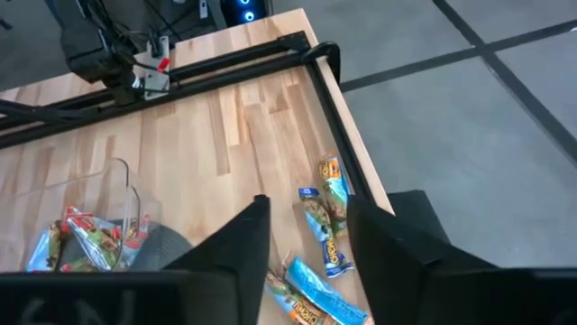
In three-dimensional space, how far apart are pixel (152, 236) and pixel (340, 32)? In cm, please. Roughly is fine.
Around 182cm.
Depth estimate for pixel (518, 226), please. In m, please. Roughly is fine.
Around 1.16m.
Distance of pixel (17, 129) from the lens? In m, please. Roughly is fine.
Around 0.62m.
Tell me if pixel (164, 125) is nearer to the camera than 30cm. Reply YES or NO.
NO.
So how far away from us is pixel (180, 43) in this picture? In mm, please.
Around 692mm.
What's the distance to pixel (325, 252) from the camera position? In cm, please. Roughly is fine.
Around 38cm.
